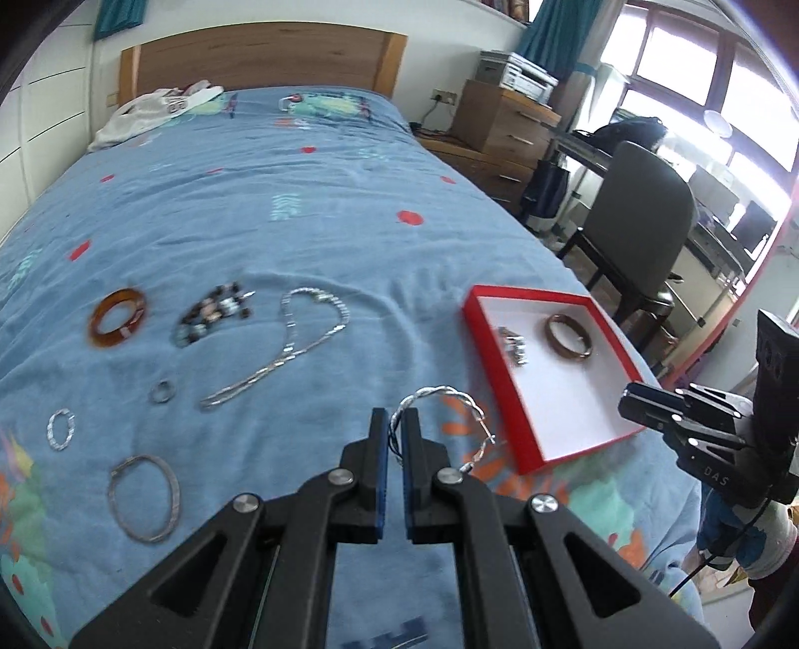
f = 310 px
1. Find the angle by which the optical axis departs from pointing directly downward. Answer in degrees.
46°
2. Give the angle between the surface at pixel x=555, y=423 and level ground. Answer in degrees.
3°
